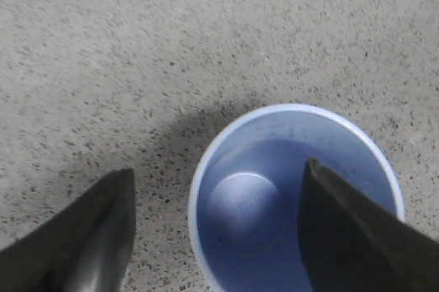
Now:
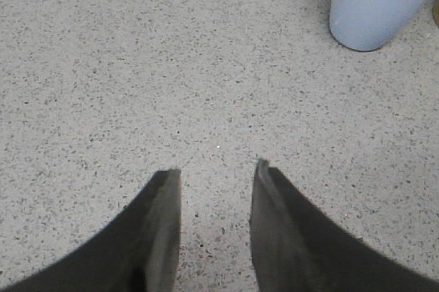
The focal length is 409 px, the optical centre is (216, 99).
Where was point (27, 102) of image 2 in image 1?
out of view
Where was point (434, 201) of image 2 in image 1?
out of view
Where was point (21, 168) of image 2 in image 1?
out of view
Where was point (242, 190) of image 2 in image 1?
out of view
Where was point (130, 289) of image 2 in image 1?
on the gripper
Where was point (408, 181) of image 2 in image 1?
out of view
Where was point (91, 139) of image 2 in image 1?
out of view
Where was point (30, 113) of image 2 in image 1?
out of view
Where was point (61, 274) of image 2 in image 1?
on the gripper
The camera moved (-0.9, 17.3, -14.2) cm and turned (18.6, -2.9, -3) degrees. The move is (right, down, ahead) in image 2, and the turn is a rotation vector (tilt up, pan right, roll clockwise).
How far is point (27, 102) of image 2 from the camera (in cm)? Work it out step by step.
Same point in image 1: out of view, so can't triangulate
Depth ≈ 31.2 cm
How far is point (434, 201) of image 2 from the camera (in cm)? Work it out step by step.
Same point in image 1: out of view, so can't triangulate
Depth ≈ 29.4 cm
